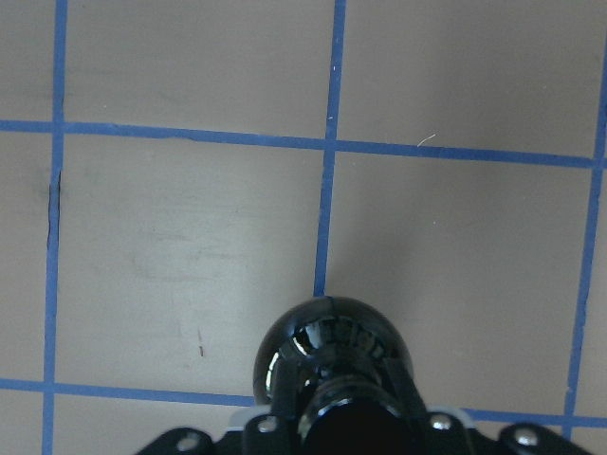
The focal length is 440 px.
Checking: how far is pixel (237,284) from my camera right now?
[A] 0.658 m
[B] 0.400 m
B

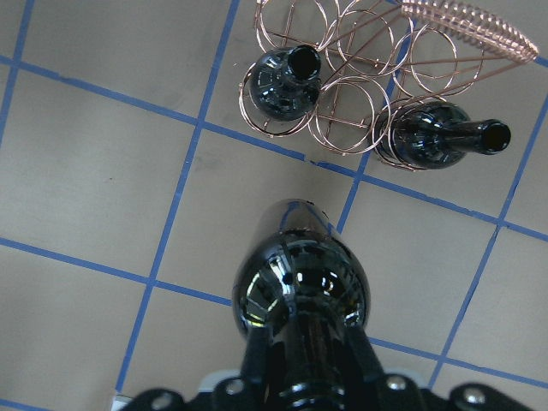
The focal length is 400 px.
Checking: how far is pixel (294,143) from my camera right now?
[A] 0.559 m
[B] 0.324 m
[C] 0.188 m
A

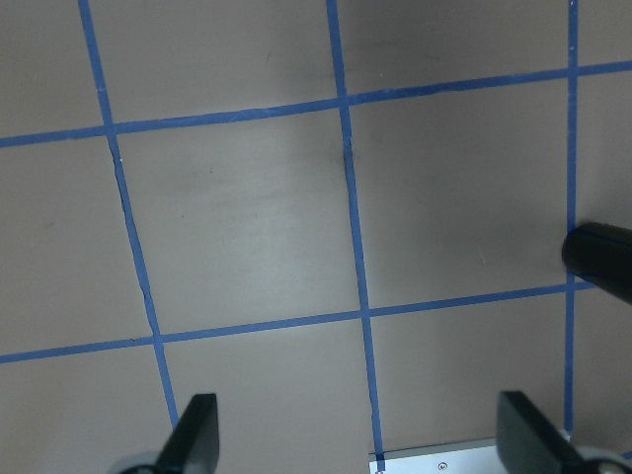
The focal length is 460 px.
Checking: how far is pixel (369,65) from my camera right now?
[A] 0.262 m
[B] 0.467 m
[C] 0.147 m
B

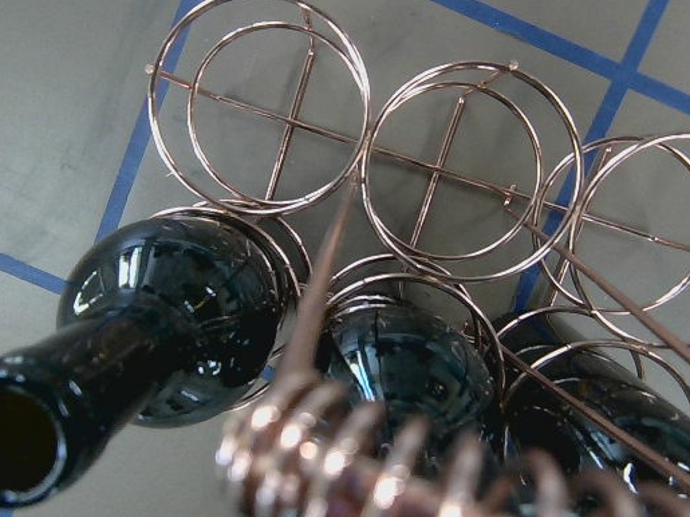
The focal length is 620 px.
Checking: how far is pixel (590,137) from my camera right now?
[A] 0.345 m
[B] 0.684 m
A

